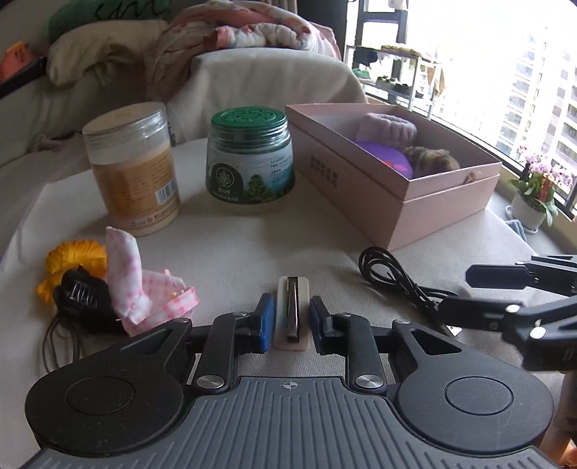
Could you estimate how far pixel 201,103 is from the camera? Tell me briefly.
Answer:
The distance from the camera to pixel 201,103 is 33.0 cm.
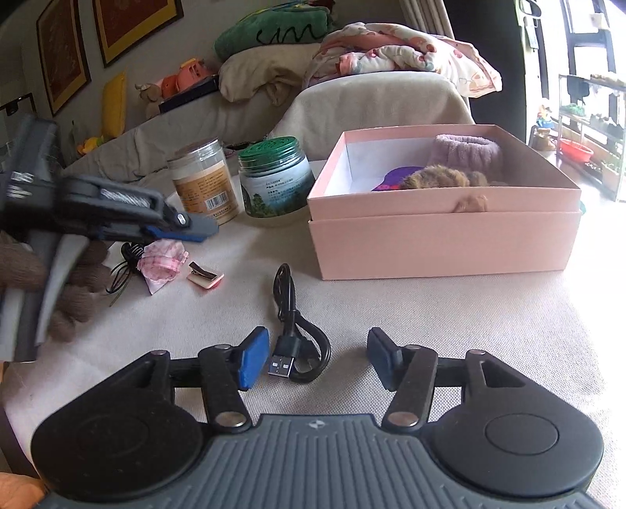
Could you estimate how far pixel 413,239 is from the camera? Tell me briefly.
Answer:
The distance from the camera to pixel 413,239 is 18.3 cm.
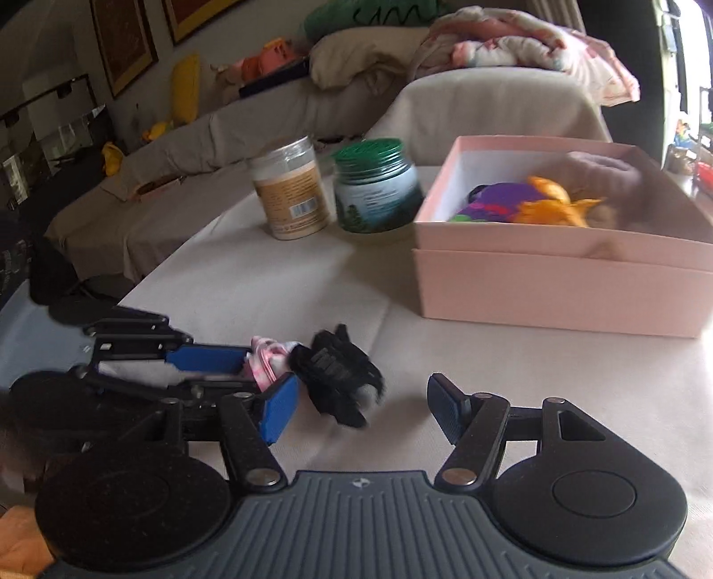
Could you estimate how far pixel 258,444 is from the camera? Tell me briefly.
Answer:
The distance from the camera to pixel 258,444 is 6.7 cm.
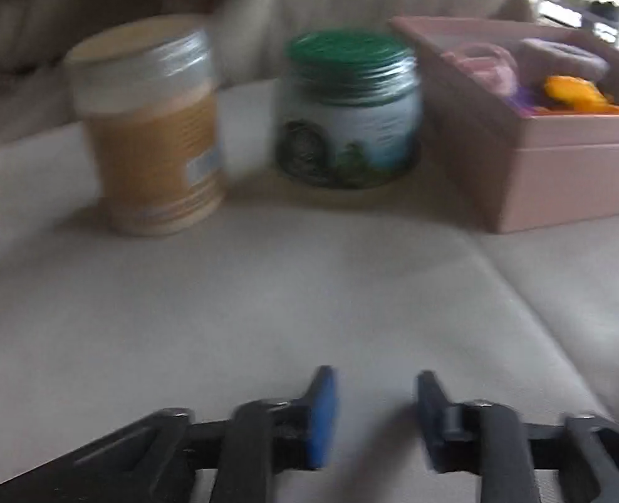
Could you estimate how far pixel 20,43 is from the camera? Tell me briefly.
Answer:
The distance from the camera to pixel 20,43 is 77.7 cm.
